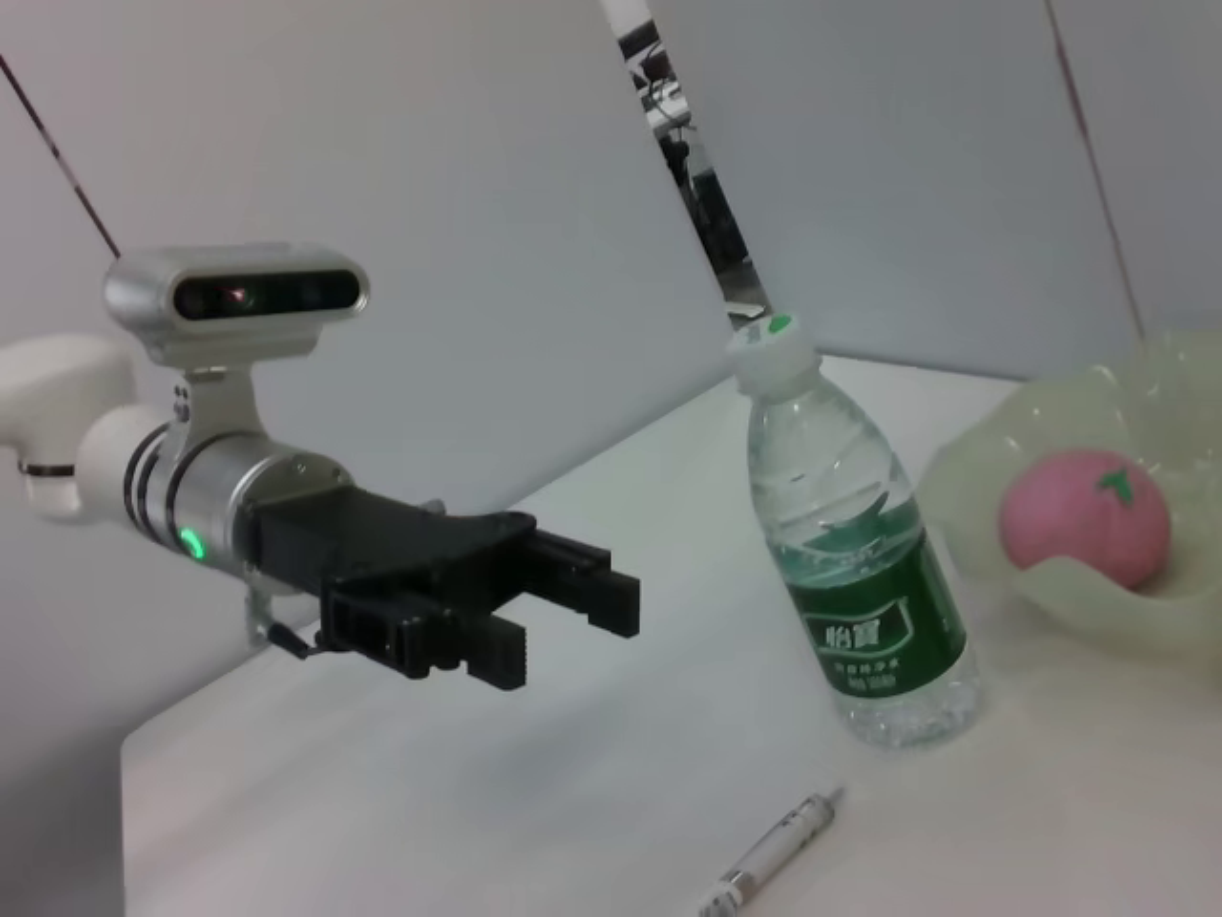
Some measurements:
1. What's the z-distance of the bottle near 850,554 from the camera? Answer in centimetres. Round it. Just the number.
44
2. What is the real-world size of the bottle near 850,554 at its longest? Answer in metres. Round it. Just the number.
0.18
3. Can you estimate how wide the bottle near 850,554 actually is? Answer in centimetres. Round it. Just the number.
6
